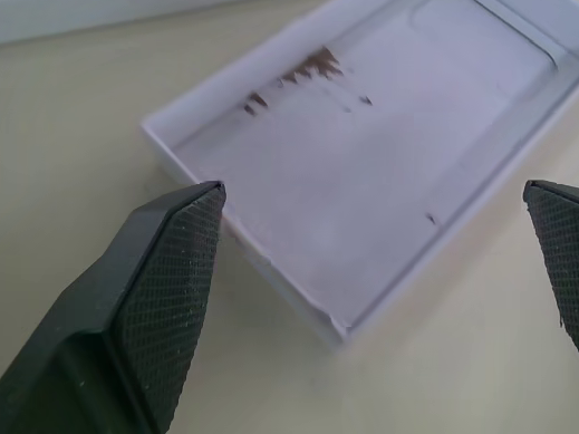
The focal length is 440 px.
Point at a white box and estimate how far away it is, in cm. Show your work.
Pixel: (363, 150)
Endpoints: (307, 16), (486, 200)
Size in the image = sqrt((486 - 307)**2 + (200 - 16)**2) = 257 px
True size ~ 10.8 cm
Distance from the camera = focal length * true size / size in the image = 440 * 10.8 / 257 = 18.5 cm
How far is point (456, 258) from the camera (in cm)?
16.6
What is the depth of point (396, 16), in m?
0.227
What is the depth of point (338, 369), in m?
0.140
